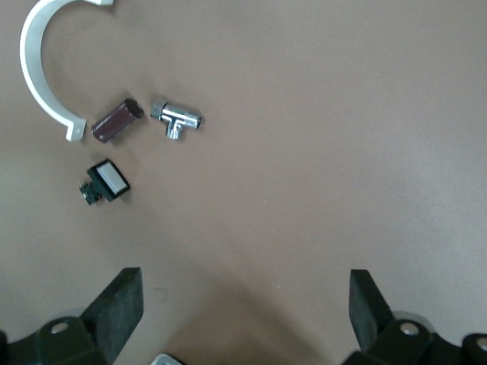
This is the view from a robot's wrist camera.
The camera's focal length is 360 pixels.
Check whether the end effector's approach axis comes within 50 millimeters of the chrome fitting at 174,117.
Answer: No
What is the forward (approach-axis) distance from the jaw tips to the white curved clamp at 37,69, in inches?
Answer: Something like 11.5 inches.
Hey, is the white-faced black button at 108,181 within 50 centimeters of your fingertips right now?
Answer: Yes
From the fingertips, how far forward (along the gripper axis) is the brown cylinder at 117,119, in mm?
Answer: 271 millimeters forward.
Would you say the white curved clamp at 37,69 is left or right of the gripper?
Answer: My answer: left.
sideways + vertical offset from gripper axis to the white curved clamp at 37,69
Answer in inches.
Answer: It's 11.1 inches left and 5.7 inches up in the gripper's frame.
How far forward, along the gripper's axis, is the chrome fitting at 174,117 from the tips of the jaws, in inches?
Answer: 10.4 inches from the fingertips.
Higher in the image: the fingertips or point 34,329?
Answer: The fingertips are higher in the image.
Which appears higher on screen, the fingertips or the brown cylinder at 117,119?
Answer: The brown cylinder at 117,119 is higher in the 2D image.
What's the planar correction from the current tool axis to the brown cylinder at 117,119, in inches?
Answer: The in-plane displacement from the gripper axis to the brown cylinder at 117,119 amounts to 6.8 inches left and 3.2 inches up.
